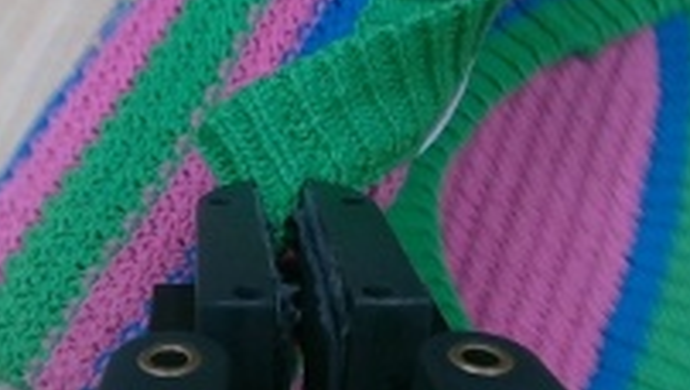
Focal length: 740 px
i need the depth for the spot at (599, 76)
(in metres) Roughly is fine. Approximately 0.19 metres
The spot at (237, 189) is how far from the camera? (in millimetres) Approximately 97 millimetres
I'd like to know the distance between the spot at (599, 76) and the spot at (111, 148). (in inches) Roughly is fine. Approximately 5 inches
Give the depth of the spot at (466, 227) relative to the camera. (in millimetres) Approximately 168 millimetres
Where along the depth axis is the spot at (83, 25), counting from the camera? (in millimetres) Approximately 211 millimetres
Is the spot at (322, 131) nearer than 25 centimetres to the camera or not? Yes
